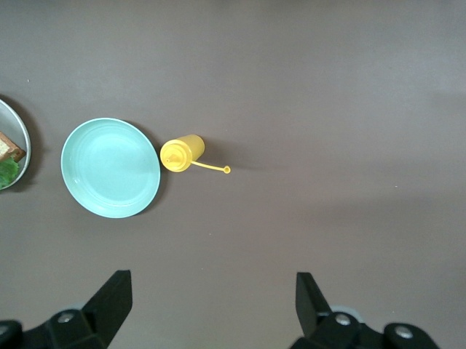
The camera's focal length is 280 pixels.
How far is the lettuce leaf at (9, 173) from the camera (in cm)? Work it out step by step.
Physical size ≈ 5.2 cm
Edges: (9, 158), (9, 184)
Size in pixels = 184 − 158 = 26 px
Depth = focal length × physical size ÷ size in pixels = 280 × 5.2 ÷ 26 = 56.0 cm
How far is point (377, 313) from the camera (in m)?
0.603
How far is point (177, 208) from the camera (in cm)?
58.0
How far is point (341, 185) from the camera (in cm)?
54.6
